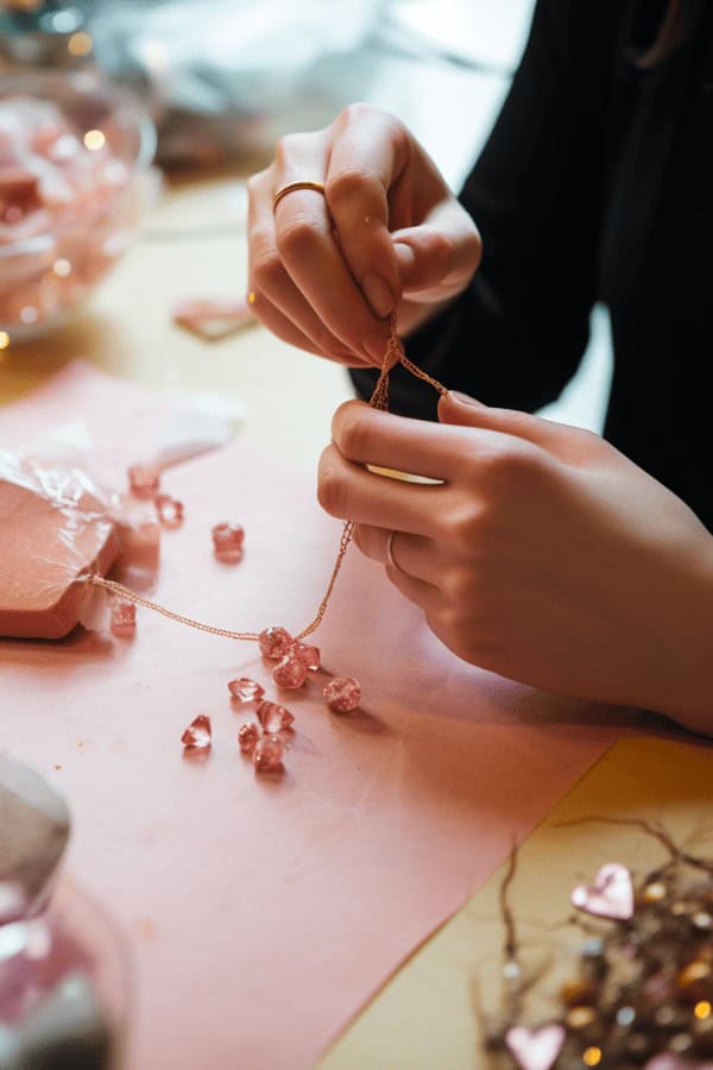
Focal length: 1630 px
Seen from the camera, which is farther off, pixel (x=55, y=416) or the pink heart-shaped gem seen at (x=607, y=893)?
pixel (x=55, y=416)
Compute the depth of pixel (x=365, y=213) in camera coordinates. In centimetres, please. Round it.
53
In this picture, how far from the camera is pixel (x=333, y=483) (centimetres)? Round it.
52
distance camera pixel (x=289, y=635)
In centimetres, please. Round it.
55
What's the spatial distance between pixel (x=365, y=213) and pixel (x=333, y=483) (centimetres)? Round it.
9
